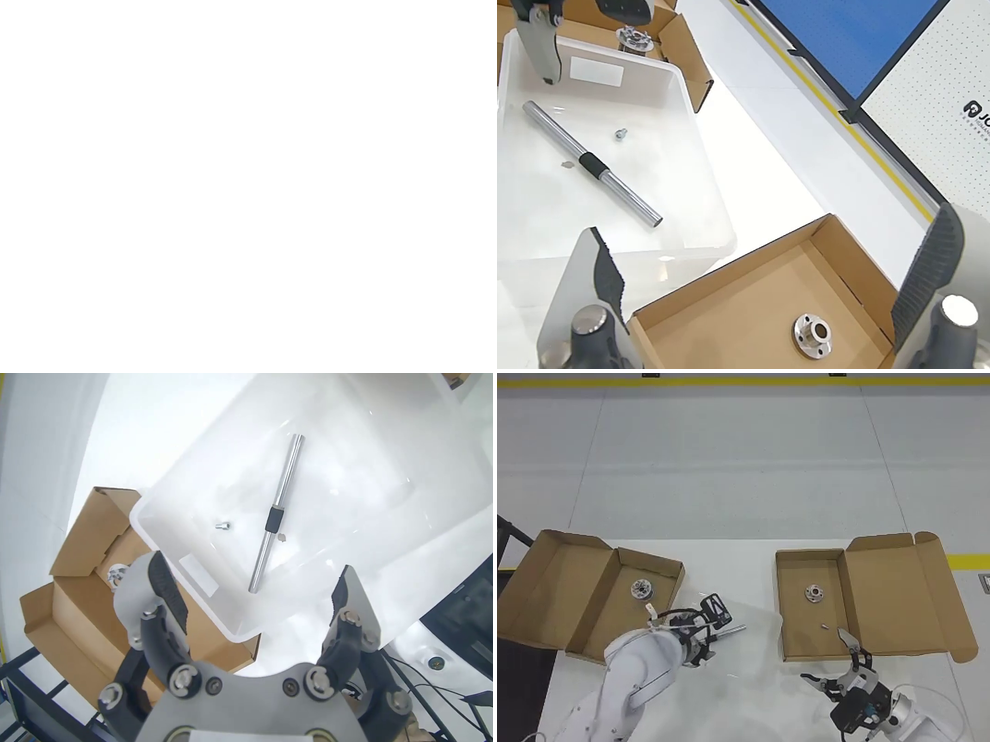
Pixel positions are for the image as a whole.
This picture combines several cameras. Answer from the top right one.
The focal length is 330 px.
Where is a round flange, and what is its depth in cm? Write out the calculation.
Location: (814, 335)
Opposite edges: (793, 341), (831, 332)
Size in pixels = √((831 - 793)² + (341 - 332)²) = 39 px
True size ≈ 4.6 cm
Depth = focal length × true size / size in pixels = 330 × 4.6 / 39 = 38.9 cm
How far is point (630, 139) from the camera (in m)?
0.437
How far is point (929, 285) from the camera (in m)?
0.087
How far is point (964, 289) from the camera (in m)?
0.078
